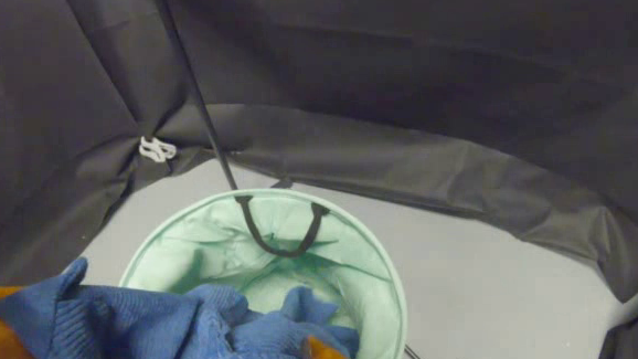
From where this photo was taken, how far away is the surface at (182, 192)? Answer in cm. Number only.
103.3
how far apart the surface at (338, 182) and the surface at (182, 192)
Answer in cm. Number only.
48.3
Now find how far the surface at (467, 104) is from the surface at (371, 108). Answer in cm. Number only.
22.1
